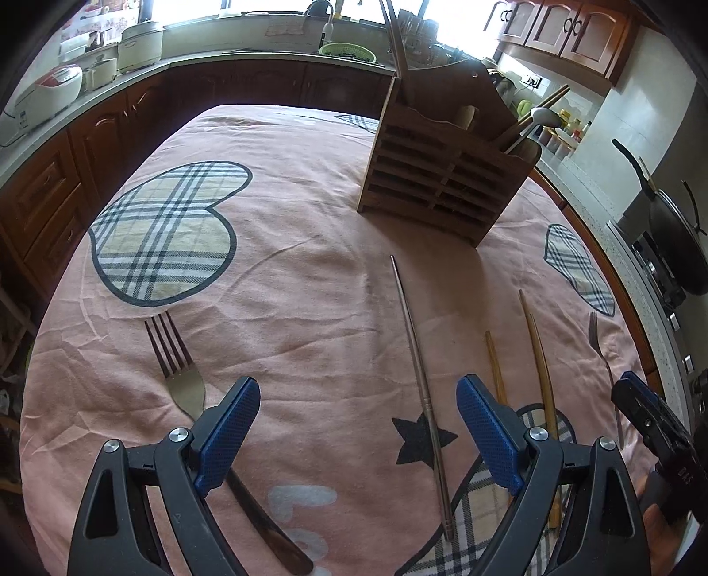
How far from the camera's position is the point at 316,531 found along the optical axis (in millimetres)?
111

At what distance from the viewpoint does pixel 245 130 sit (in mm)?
335

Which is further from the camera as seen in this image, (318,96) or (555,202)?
(318,96)

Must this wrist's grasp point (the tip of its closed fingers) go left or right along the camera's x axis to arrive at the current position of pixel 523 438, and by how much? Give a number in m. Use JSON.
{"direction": "right", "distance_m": 0.053}

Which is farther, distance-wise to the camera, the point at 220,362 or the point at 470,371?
the point at 470,371

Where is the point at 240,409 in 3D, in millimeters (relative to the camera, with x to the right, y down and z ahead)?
(-44, 40, 92)

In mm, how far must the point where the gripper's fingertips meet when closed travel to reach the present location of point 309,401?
42

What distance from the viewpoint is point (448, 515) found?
0.13 meters

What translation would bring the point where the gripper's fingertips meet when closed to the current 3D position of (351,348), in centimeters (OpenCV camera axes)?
(-0.3, -0.5, 4.9)

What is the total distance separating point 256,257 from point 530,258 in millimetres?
326

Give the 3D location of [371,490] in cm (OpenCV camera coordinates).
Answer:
(0.8, 10.7, 13.1)

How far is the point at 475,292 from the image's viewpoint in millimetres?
241

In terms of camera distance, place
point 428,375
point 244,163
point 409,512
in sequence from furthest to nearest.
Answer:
1. point 244,163
2. point 428,375
3. point 409,512

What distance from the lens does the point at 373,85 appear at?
3.277 ft

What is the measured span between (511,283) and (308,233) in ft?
0.71

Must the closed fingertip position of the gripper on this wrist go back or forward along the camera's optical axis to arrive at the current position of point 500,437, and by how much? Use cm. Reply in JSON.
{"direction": "back", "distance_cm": 5.9}

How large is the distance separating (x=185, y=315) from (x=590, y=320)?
0.45m

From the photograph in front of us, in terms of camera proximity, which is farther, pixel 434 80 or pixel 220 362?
pixel 434 80

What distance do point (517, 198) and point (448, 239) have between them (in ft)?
0.88

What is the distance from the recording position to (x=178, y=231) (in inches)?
7.76

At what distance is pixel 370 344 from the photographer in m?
0.18

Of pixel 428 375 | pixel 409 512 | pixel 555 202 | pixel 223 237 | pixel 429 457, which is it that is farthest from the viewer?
pixel 555 202

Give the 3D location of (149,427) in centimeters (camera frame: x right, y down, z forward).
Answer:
(-12.3, 7.3, 11.6)

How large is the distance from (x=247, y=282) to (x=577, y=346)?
0.34 m

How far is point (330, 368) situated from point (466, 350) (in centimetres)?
10.7

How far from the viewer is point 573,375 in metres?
0.21

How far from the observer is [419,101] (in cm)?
21.3
